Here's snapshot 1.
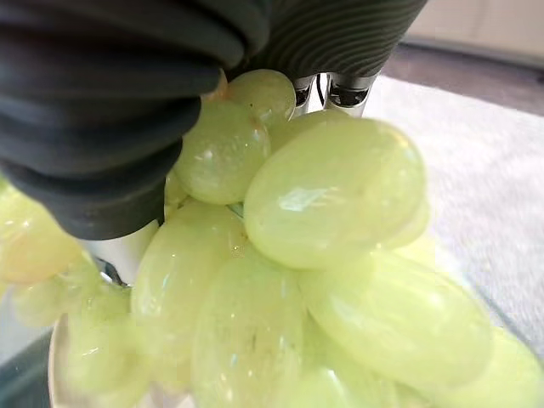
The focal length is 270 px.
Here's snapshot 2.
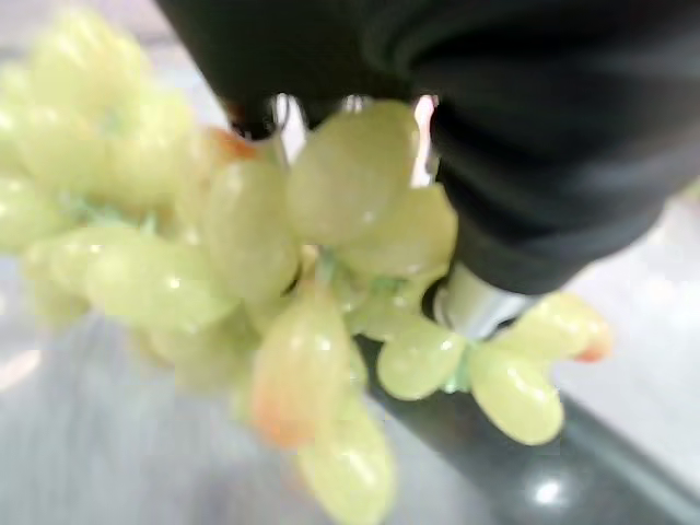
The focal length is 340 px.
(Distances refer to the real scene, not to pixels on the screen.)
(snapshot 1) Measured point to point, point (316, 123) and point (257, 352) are 3.4 in apart.
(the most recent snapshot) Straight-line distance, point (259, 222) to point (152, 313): 1.6 in.
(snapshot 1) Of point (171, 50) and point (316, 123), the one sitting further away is point (316, 123).
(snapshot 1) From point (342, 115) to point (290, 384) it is 3.6 in.
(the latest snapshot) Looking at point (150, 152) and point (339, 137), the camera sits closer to point (339, 137).
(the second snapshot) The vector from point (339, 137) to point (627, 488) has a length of 7.7 in.
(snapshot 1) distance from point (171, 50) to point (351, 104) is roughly 4.2 in
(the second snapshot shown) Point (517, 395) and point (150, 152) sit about 5.4 in from each other.
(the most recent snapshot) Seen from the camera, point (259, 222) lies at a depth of 3.2 in.
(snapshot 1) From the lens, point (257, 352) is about 3.3 in away.
